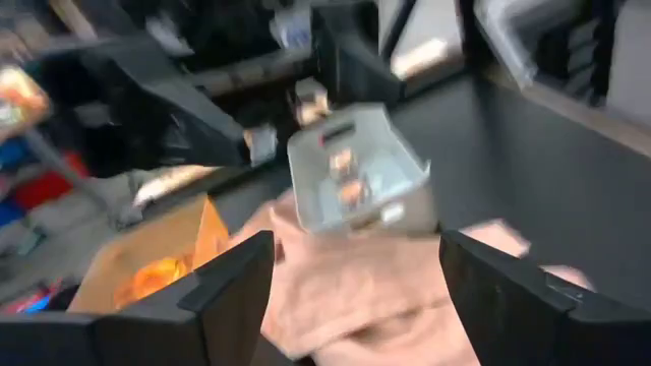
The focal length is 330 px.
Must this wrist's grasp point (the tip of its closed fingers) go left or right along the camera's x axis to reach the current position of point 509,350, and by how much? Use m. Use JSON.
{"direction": "right", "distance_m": 0.030}

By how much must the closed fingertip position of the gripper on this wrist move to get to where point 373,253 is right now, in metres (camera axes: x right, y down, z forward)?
(0.032, 0.044, 0.197)

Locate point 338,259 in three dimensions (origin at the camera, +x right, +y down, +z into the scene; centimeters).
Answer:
(0.9, 6.8, 30.7)

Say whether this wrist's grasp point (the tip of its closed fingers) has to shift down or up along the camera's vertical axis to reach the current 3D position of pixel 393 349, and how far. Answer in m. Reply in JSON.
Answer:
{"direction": "down", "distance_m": 0.105}

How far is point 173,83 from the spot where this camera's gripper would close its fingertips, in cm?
9.7

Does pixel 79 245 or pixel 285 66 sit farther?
pixel 79 245

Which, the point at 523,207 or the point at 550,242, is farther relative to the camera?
the point at 523,207

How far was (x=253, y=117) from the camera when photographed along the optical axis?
0.21 meters

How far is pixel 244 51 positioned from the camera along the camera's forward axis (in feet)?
0.60

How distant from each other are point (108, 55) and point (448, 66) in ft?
1.91

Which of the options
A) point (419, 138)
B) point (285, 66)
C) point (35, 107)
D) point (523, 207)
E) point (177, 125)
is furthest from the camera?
point (35, 107)

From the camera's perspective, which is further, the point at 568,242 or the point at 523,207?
the point at 523,207

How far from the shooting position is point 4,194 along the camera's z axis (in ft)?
8.54

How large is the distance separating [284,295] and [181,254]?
272 millimetres

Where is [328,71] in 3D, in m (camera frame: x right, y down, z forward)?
(0.000, -0.070, 0.200)

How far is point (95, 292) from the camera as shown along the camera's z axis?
0.44 m

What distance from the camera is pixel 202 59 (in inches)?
6.83

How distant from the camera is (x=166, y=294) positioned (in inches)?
2.50

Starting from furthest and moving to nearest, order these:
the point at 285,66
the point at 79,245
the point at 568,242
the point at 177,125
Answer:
1. the point at 79,245
2. the point at 568,242
3. the point at 285,66
4. the point at 177,125

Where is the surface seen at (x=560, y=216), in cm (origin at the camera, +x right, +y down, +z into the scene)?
(21.6, 2.8, 30.4)

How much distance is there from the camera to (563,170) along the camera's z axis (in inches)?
13.41

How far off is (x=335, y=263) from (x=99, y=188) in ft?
10.15

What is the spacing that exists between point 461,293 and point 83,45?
0.547 feet

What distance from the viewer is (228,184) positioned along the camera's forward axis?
2.038ft

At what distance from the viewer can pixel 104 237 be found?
2771mm

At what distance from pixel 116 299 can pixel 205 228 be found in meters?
0.18

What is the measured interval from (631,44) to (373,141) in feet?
1.68
